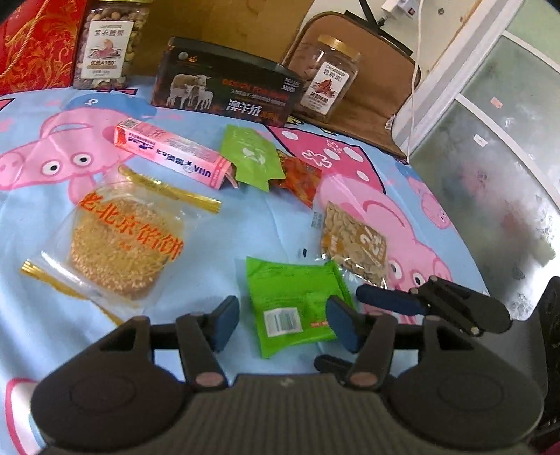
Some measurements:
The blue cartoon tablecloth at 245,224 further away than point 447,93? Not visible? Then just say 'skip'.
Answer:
nope
